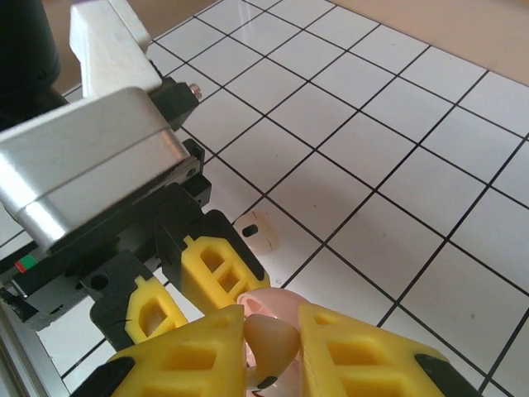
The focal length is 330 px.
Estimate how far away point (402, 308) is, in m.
0.34
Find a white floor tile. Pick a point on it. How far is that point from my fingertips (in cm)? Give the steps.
Where the fingertips would meet: pixel (271, 322), depth: about 9.3 cm
White floor tile: pixel (384, 243), depth: about 38.0 cm
Forward = object depth - fingertip depth = 38.0 - 9.3 = 28.7 cm
Right of the fingertips: about 13.8 cm
Down from the fingertips: about 1.4 cm
Straight-line distance = sqrt(forward^2 + right^2 + down^2) = sqrt(28.7^2 + 13.8^2 + 1.4^2) = 31.9 cm
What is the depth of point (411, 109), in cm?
48.0
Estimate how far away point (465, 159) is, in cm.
42.9
